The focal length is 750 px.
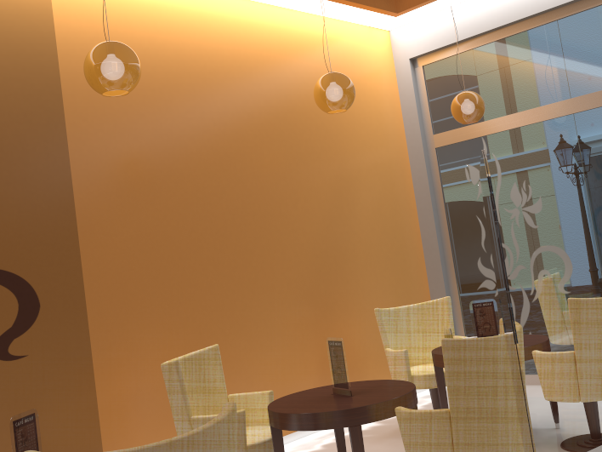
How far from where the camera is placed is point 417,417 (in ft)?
12.2

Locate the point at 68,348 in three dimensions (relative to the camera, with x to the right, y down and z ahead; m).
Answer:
(-1.53, 0.80, 5.04)

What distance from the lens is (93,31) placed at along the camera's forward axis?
18.0 feet

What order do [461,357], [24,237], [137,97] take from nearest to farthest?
[461,357] → [24,237] → [137,97]

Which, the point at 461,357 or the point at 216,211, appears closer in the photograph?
the point at 461,357

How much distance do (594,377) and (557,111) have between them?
121 inches

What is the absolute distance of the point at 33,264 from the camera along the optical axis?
4941 mm

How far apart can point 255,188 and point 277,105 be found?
85 centimetres

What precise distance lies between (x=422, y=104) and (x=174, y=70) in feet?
10.2

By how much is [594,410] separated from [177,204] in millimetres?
3329

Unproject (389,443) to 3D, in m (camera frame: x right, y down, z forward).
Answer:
(0.69, 1.69, 5.92)

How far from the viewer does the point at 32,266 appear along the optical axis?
16.2 ft

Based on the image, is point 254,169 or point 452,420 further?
point 254,169

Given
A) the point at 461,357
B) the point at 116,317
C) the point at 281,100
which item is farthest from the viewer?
the point at 281,100

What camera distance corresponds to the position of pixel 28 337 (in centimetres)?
485

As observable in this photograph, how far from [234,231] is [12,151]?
1.91 meters

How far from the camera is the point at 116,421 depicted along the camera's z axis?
521 centimetres

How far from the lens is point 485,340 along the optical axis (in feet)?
11.9

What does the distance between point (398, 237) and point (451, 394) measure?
4.22 metres

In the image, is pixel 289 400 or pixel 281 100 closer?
pixel 289 400

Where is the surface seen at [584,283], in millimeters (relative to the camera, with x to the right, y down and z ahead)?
(2626, 535, 6950)

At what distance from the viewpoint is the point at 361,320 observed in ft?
23.6

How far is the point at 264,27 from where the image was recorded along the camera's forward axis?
679 centimetres
